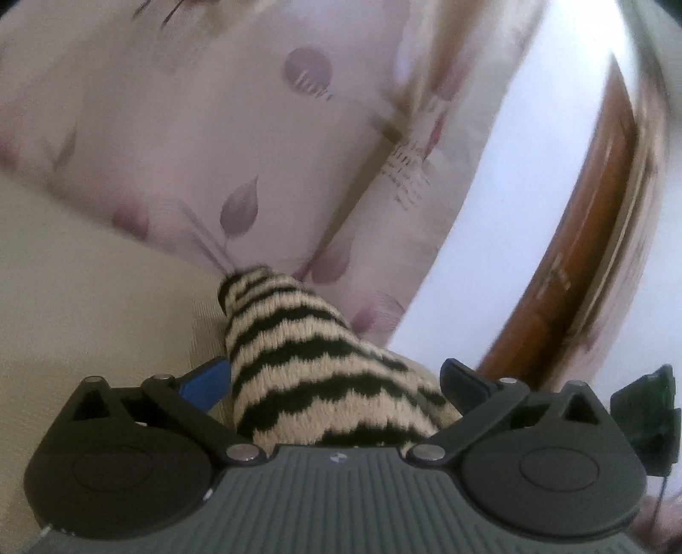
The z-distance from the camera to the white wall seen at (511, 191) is 67.3 cm.
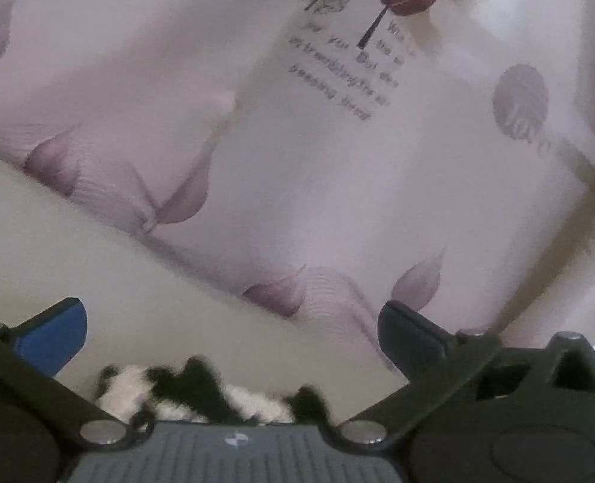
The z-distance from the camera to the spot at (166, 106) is 35.1 cm.
